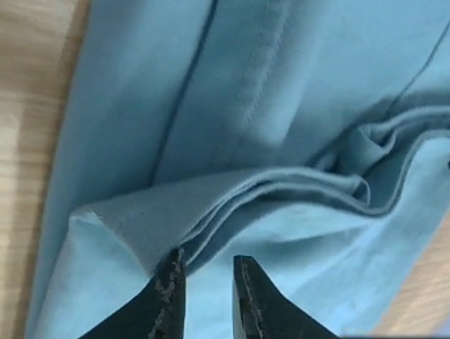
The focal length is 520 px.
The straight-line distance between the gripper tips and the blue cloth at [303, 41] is 2.7 inches.
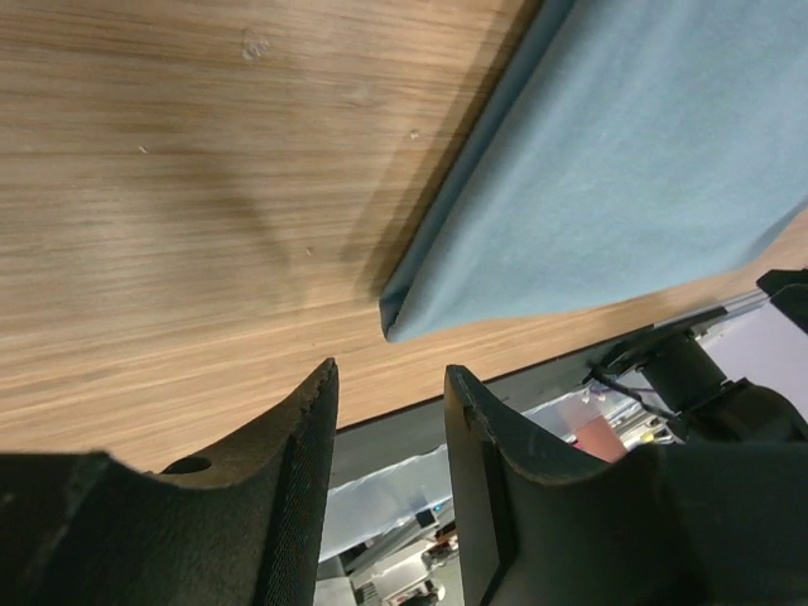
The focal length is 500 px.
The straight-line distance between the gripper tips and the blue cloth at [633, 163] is 3.6 inches.
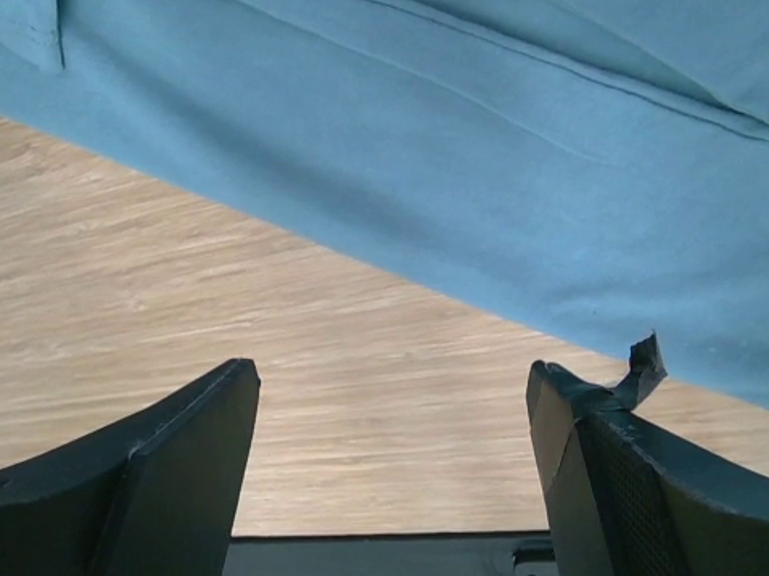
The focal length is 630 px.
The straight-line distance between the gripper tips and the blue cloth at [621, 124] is 5.9 inches.
